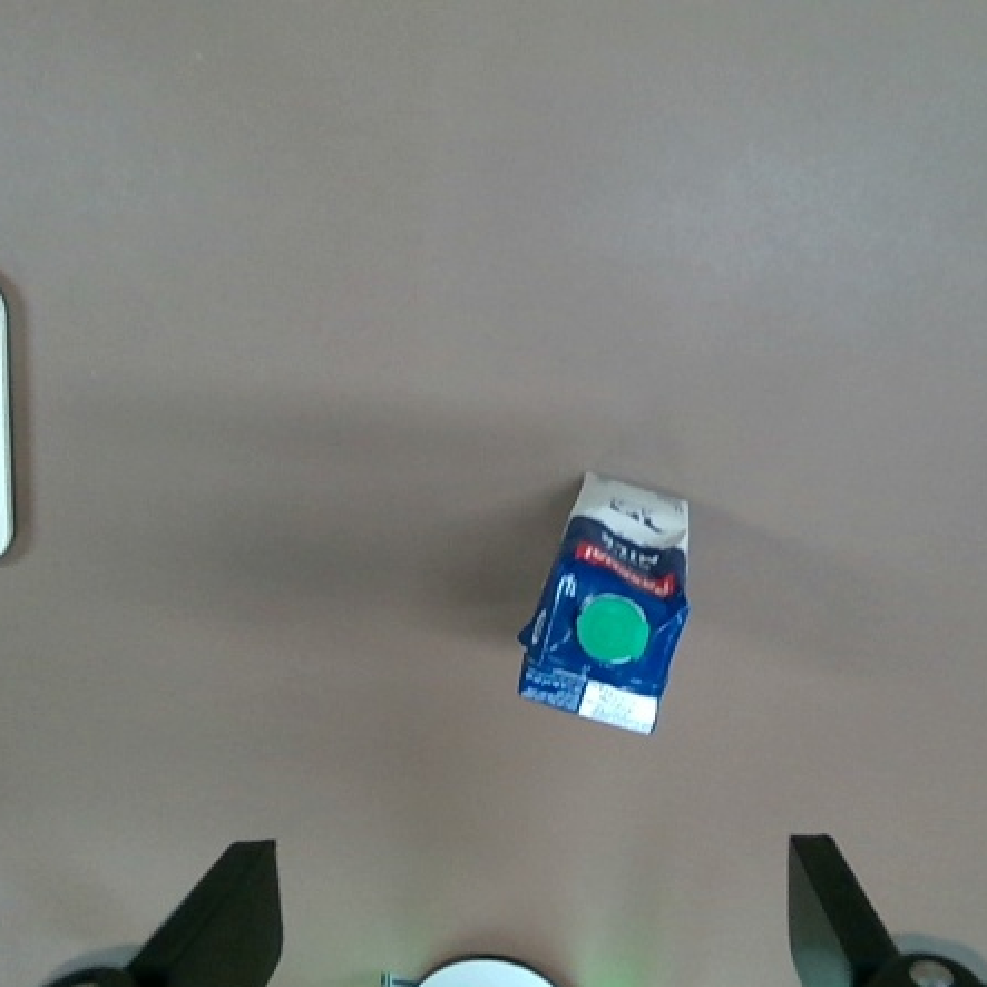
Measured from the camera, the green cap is 41.5 cm away.
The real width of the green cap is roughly 3.5 cm.
